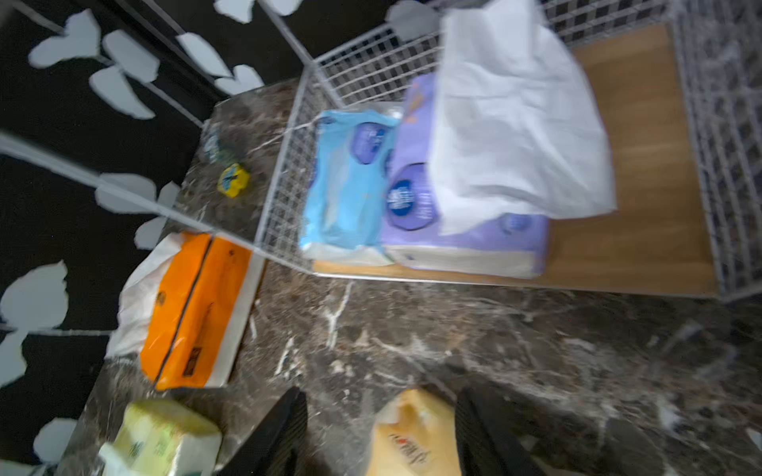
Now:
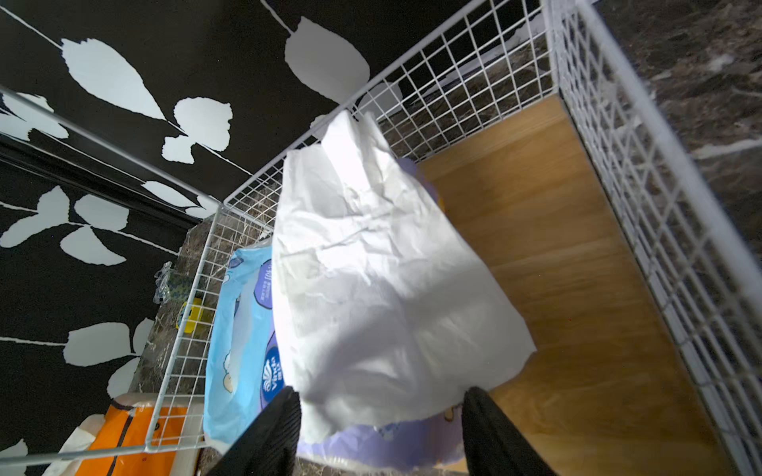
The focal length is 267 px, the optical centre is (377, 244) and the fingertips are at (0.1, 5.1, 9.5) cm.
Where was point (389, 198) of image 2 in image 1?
[547, 67]
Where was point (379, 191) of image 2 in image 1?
[538, 60]
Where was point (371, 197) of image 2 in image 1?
[529, 64]
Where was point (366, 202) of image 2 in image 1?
[524, 67]
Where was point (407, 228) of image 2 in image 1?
[559, 92]
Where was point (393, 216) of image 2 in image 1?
[550, 81]
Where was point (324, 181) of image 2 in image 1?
[489, 43]
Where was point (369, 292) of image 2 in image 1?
[519, 136]
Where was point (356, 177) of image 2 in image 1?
[518, 46]
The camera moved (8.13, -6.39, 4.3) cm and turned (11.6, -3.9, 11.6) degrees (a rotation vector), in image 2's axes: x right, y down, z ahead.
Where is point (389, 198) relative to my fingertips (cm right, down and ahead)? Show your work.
Match in image 1: (547, 67)
Lens distortion: small
Corrected for the turn = (547, 67) rotated by (-11.6, 3.9, -11.6) degrees = (520, 103)
Shift in x = 520 − 389 = 131 px
Pixels from centre = 520 − 377 = 143 px
Depth = (focal length × move right − pixels from centre × move ahead) / shift = (267 × 8.13 − 143 × 4.3) / 131 = (2170.71 − 614.9) / 131 = 1555.81 / 131 = 11.9 cm
Right of the camera ≈ 0.6 cm
Down from the camera ≈ -1.9 cm
From the fingertips = (right, down, depth) − fingertips = (0.6, -1.9, 11.9) − (0.1, 5.1, 9.5) = (0.5, -7.0, 2.4) cm
Would closing now pinch that exact spot? no
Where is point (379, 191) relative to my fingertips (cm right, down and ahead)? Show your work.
Match in image 1: (538, 60)
Lens distortion: small
Corrected for the turn = (538, 60) rotated by (-11.6, 3.9, -11.6) degrees = (510, 99)
Shift in x = 510 − 379 = 131 px
Pixels from centre = 510 − 377 = 133 px
Depth = (focal length × move right − pixels from centre × move ahead) / shift = (267 × 8.13 − 133 × 4.3) / 131 = (2170.71 − 571.9) / 131 = 1598.81 / 131 = 12.2 cm
Right of the camera ≈ 0.1 cm
Down from the camera ≈ -2.2 cm
From the fingertips = (right, down, depth) − fingertips = (0.1, -2.2, 12.2) − (0.1, 5.1, 9.5) = (0.0, -7.3, 2.7) cm
Would closing now pinch that exact spot? no
